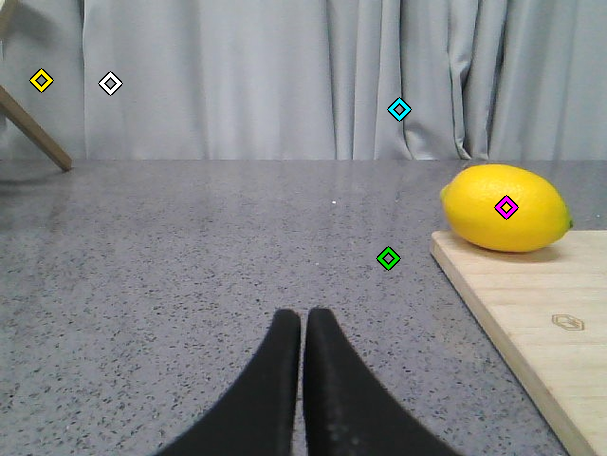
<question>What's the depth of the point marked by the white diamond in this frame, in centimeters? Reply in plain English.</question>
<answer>From the viewpoint of this photo, the point marked by the white diamond is 66.4 cm away.</answer>
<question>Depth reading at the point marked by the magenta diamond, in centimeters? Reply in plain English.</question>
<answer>The z-distance from the camera to the point marked by the magenta diamond is 32.8 cm.</answer>
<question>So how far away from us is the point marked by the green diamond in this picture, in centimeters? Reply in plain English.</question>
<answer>Judging by eye, the point marked by the green diamond is 39.2 cm from the camera.</answer>
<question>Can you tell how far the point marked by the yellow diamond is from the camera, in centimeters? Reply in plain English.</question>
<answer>The point marked by the yellow diamond appears at a camera distance of 66.1 cm.</answer>
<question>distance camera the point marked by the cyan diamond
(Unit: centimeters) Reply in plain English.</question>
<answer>The camera sees the point marked by the cyan diamond at a depth of 69.6 cm.</answer>
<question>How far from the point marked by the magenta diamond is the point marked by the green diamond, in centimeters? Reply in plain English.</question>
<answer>As the crow flies, the point marked by the green diamond to the point marked by the magenta diamond is 10.4 cm.</answer>
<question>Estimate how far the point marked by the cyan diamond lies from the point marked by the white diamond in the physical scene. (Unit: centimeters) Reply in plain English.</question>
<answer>A string stretched from the point marked by the white diamond to the point marked by the cyan diamond would measure 41.5 cm.</answer>
